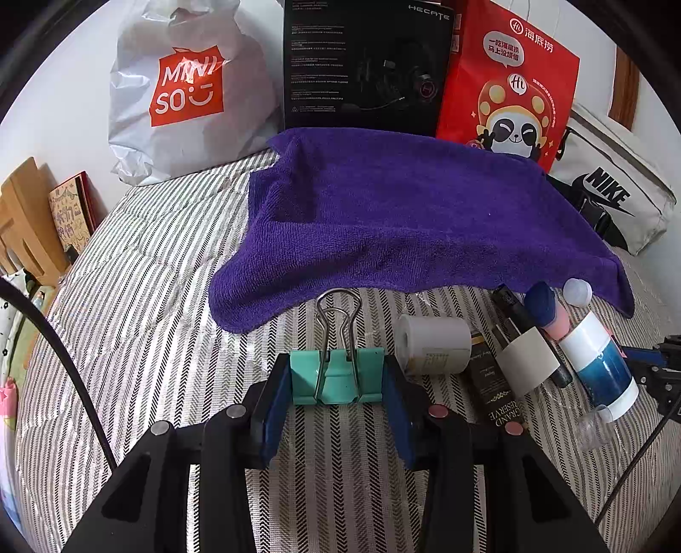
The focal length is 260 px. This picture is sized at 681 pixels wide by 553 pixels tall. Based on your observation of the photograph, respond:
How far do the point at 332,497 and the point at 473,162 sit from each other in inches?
14.27

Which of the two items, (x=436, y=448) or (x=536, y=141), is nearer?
(x=436, y=448)

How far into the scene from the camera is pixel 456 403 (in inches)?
4.47

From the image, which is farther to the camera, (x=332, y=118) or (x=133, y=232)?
(x=332, y=118)

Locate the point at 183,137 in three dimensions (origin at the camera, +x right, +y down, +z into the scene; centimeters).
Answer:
(-16.9, -17.4, 21.2)

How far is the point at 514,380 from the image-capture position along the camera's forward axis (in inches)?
4.21

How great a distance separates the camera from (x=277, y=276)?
0.133 m

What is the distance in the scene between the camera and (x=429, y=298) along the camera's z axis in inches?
6.06

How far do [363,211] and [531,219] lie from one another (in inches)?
7.79

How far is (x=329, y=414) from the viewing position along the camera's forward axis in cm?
11.1

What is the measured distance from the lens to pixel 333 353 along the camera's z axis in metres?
0.114

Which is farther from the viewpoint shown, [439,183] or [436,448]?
[439,183]

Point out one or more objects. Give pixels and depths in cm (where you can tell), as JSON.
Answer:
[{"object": "purple towel", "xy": [404, 221]}, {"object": "black box", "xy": [366, 64]}, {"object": "white roll", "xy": [431, 349], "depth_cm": 10.6}, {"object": "striped bedding", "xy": [170, 297], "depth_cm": 15.0}, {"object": "teal binder clip", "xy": [340, 378], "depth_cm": 11.0}, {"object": "dark labelled tube", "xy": [498, 395], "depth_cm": 10.6}]

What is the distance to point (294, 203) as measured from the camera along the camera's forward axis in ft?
0.550

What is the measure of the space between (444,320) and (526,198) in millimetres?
277

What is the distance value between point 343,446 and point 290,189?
15.8 cm

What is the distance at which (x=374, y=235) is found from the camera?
133 millimetres

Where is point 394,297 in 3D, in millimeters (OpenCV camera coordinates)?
(35, 1, 154)
